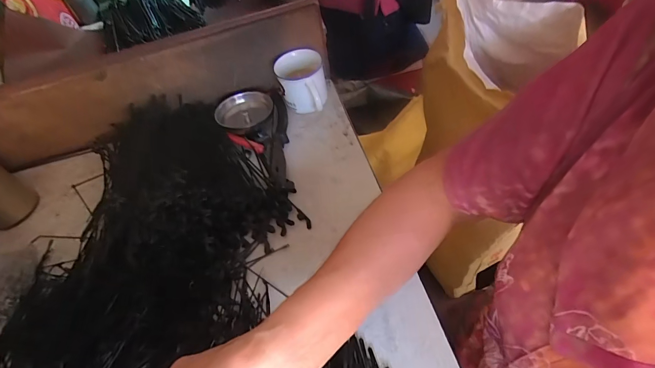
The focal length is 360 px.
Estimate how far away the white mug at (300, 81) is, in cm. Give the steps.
Opposite edges: (301, 48), (301, 114)
Real span ≈ 9.3 cm
Span in pixels = 114 − 48 = 66 px
Distance = focal length × real span / span in pixels = 360 × 9.3 / 66 = 50.7 cm
